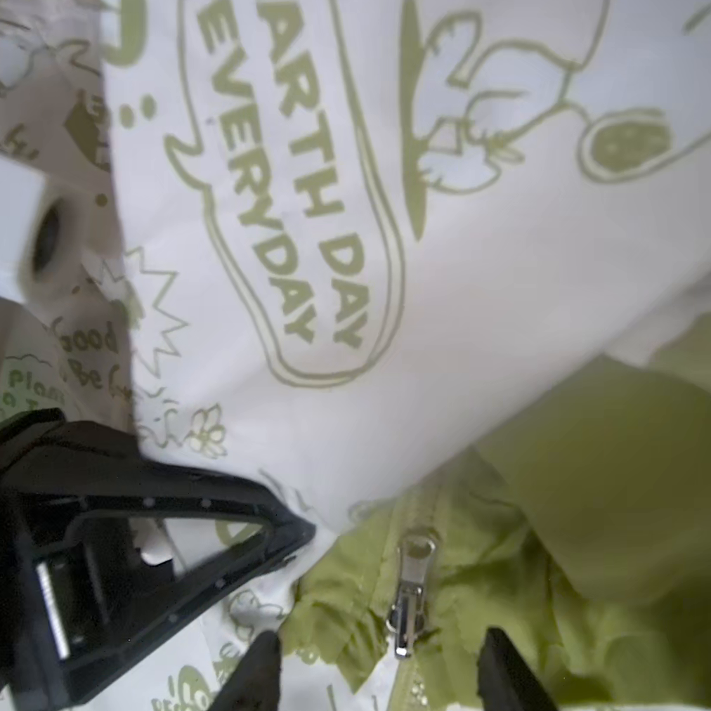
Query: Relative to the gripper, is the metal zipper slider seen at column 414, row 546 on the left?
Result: No.
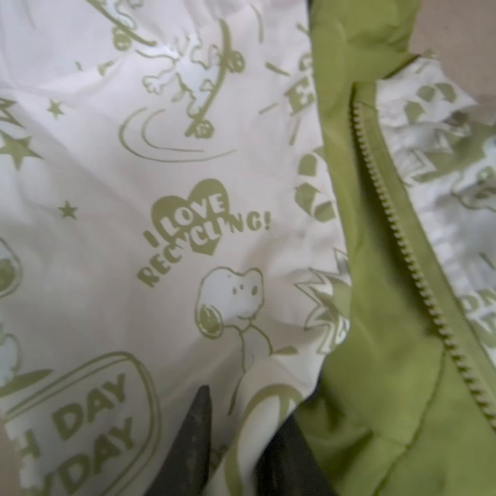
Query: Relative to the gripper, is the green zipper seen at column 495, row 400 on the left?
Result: No.
